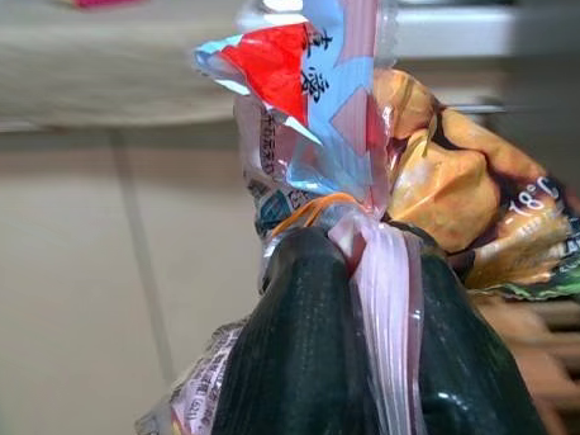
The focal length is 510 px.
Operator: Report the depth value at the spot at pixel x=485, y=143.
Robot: approximately 11.7 centimeters
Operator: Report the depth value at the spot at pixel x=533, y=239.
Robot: approximately 10.6 centimeters
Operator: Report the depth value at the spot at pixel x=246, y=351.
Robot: approximately 6.7 centimeters
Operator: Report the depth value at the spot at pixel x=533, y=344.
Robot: approximately 32.9 centimeters
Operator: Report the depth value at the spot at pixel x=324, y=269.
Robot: approximately 7.2 centimeters
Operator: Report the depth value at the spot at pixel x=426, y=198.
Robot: approximately 10.9 centimeters
